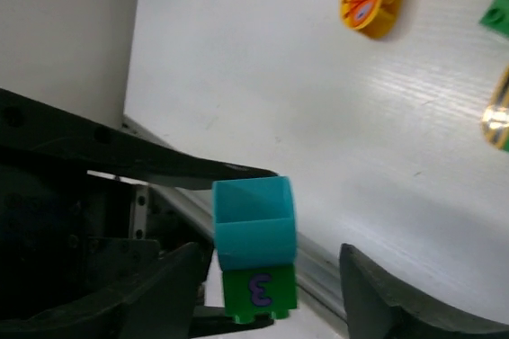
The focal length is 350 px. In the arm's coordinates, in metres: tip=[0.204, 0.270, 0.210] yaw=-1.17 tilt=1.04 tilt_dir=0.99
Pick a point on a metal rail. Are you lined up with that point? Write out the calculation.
Metal rail: pixel (322, 282)
Going straight down, the gripper lands at: (269, 251)
Offset right in the picture ~ -0.121 m (measured parallel to the ground, though from here the point appears right of the landing spot)
Offset up in the picture ~ -0.078 m
Picture right, in the arm's axes = (cos(yaw), sin(yaw)) = (cos(-1.17), sin(-1.17)) = (0.390, -0.921)
Picture up, in the arm's axes = (-sin(yaw), cos(yaw)) = (0.921, 0.390)
Move = offset right * picture right + offset up * picture up = -0.121 * (0.390, -0.921) + (-0.078) * (0.921, 0.390) = (-0.119, 0.081) m
Target = tip + move = (0.204, 0.270) + (-0.119, 0.081) = (0.085, 0.351) m
Distance to move = sqrt((-0.119)**2 + 0.081**2) = 0.144 m
Lined up (within 0.02 m)? 0.144 >= 0.02, so no
